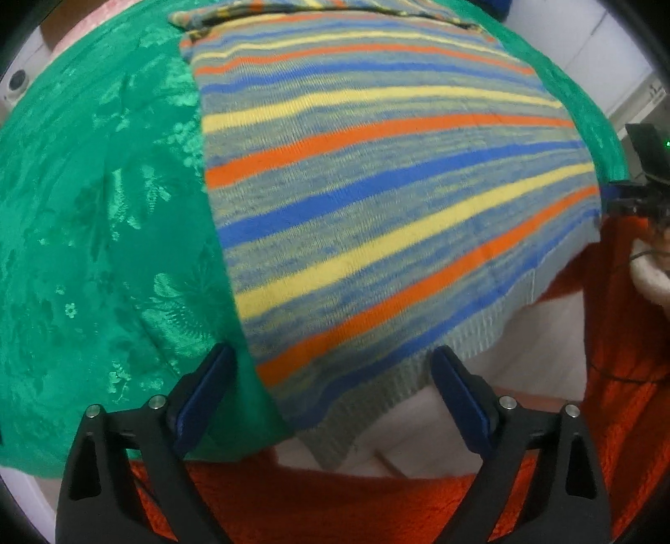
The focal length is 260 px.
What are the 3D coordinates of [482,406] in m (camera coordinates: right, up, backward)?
(0.046, -0.040, -0.062)

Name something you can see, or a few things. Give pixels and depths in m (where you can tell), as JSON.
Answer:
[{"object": "green patterned cloth", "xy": [105, 234]}, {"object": "striped knitted sweater", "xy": [377, 188], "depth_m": 0.108}]

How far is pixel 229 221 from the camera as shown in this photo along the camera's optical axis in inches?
3.80

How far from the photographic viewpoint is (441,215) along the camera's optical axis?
11.4cm

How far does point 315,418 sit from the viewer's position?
101 millimetres

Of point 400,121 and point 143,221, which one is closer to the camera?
point 143,221

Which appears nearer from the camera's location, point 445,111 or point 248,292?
point 248,292

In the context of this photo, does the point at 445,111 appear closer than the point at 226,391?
No

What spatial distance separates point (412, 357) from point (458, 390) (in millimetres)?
31

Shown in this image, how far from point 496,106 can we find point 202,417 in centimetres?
25.0

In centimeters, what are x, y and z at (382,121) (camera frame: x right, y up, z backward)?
(2.5, 7.7, -11.1)

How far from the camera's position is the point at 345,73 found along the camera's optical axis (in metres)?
0.113

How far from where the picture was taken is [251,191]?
3.89 inches

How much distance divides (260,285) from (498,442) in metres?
0.094

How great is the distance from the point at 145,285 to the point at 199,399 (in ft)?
0.179

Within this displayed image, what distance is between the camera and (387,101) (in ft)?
0.373

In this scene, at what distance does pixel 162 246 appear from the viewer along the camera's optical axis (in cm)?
9.2

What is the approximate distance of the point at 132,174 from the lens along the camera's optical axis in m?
0.089
